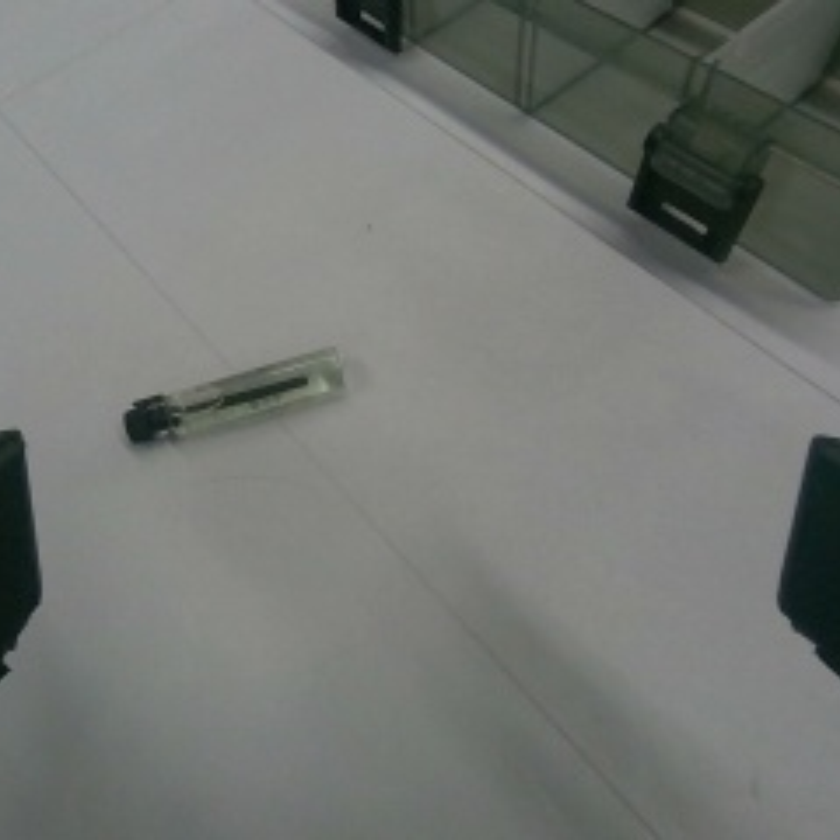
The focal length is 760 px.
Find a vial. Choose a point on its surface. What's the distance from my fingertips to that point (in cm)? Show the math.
Where the fingertips would meet: pixel (394, 463), depth ≈ 11.2 cm
Vial: pixel (239, 397), depth ≈ 17.9 cm
Forward = object depth − fingertip depth = 17.9 − 11.2 = 6.7 cm
Right of the fingertips ≈ -3.1 cm
Down from the fingertips ≈ -1.2 cm
Straight-line distance = √(forward² + right² + down²) = √(6.7² + (-3.1)² + (-1.2)²) = 7.5 cm
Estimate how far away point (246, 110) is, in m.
0.23
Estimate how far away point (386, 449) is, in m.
0.17
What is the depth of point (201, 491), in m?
0.17
